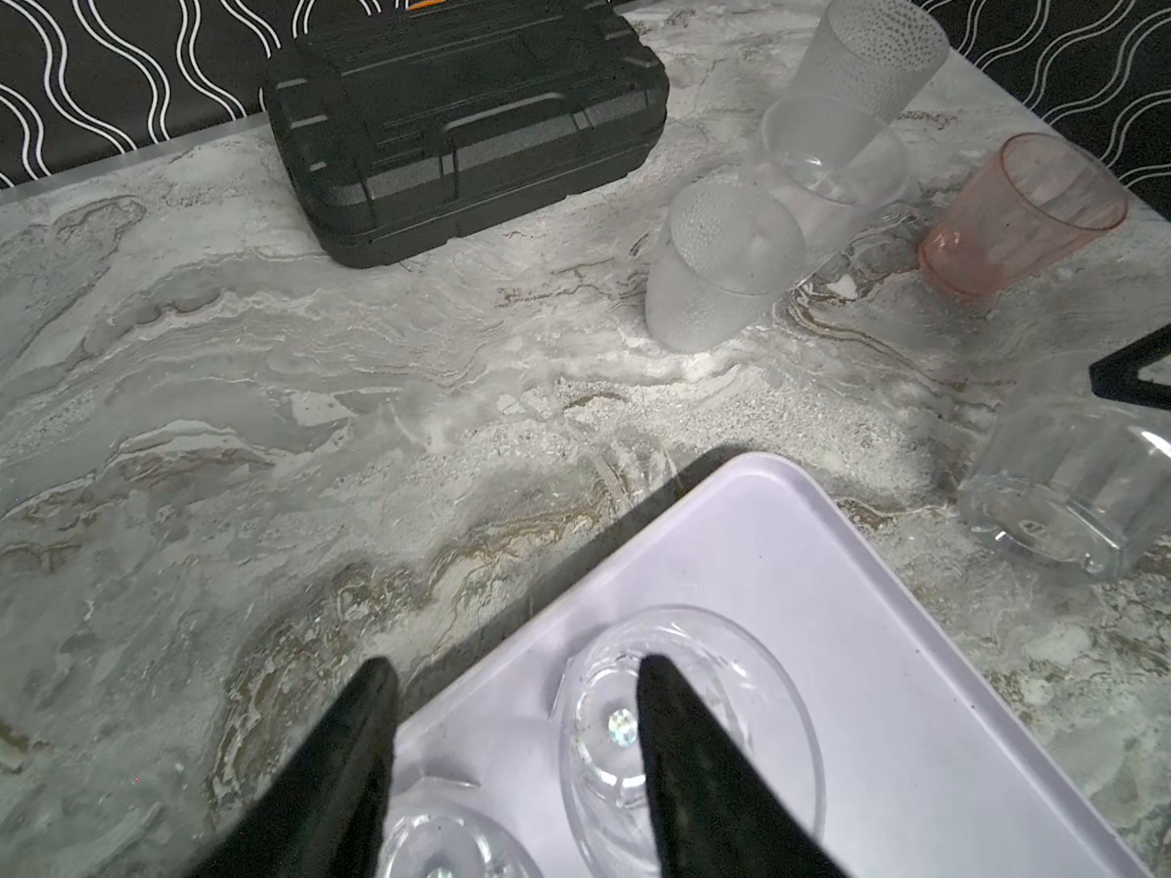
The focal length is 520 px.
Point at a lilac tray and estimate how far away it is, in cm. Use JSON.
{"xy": [951, 799], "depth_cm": 23.8}
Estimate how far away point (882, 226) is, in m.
0.383
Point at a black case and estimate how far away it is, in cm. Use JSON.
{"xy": [453, 113], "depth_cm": 30.2}
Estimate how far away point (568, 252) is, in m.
0.352
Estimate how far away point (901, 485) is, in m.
0.301
